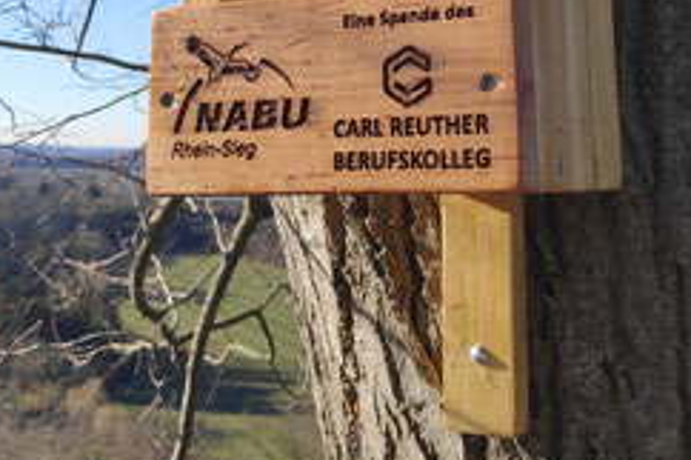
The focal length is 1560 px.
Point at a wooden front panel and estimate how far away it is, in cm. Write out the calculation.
Position in the image: (344, 92)
Edge pixels: (152, 107), (526, 75)
Span in the image = √((526 - 152)² + (107 - 75)²) = 375 px
Actual span ≈ 21.3 cm
Distance = focal length × actual span / span in the image = 1560 × 21.3 / 375 = 88.6 cm
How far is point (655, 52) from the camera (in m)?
0.94
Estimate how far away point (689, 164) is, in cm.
93.0
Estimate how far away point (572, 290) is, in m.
0.94
